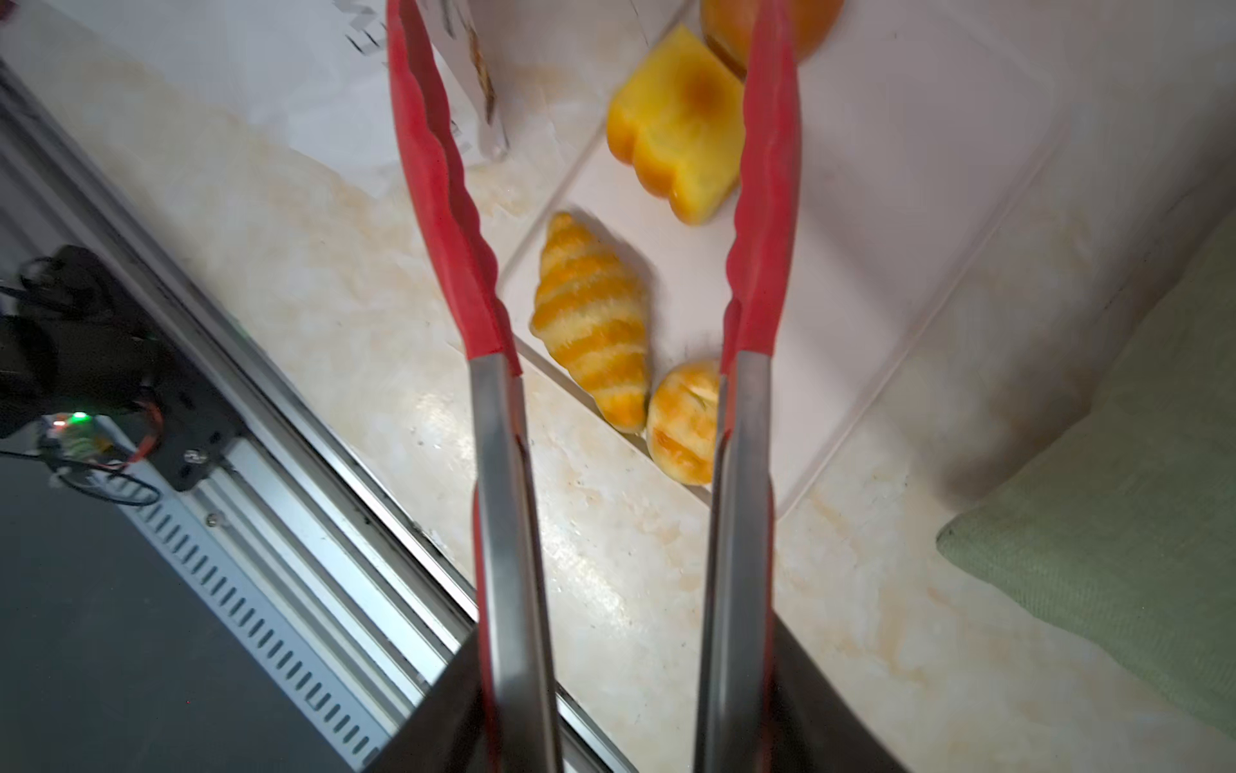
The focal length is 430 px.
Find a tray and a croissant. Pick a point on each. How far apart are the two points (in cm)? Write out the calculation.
Tray: at (929, 119), depth ≈ 31.7 cm
Croissant: at (589, 315), depth ≈ 28.1 cm
Difference across the image ≈ 28.2 cm
Depth difference = 31.7 - 28.1 = 3.6 cm
Straight-line distance = √(difference across the image² + depth difference²) = √(28.2² + 3.6²) = 28.4 cm
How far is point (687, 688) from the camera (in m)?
0.33
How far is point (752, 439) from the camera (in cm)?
7.4
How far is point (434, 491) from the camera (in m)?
0.34
